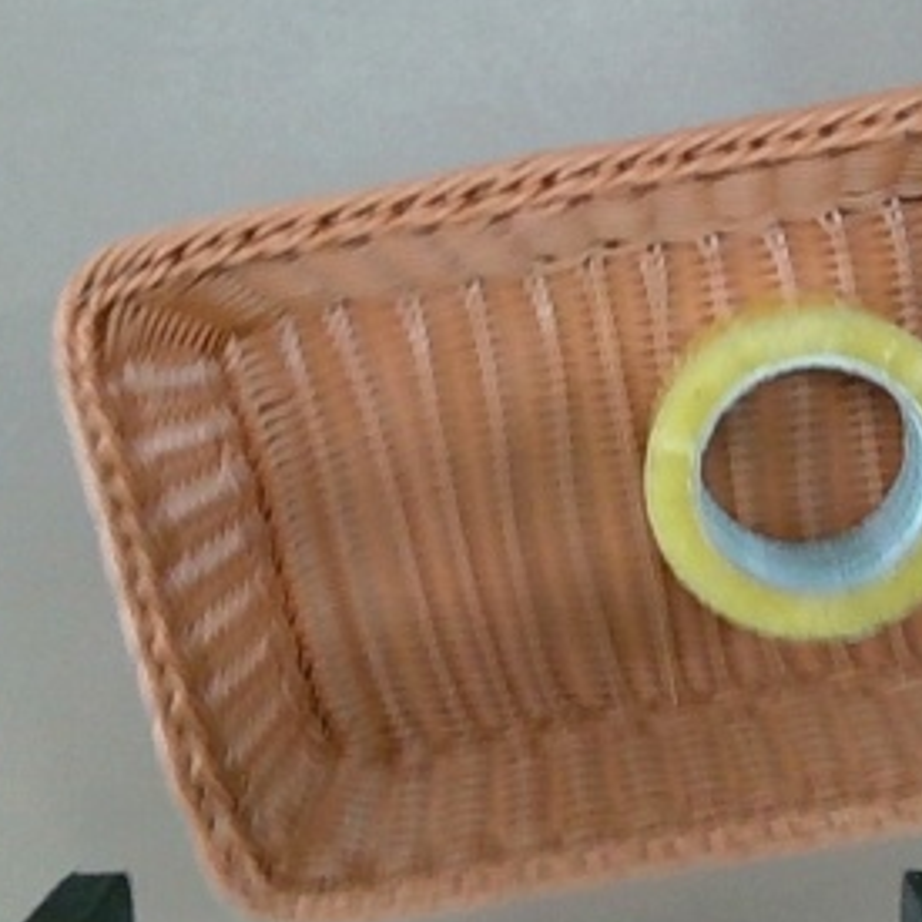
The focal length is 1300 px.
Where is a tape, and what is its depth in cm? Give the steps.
Position in the image: (836, 588)
Edge pixels: (814, 306), (814, 638)
Span in the image = 638 - 306 = 332 px
Actual span ~ 11.2 cm
Distance = focal length * actual span / span in the image = 1300 * 11.2 / 332 = 43.9 cm
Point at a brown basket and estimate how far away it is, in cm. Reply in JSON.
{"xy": [434, 672], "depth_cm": 49.2}
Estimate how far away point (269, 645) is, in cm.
47.8
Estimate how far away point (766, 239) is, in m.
0.461
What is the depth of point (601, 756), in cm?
48.2
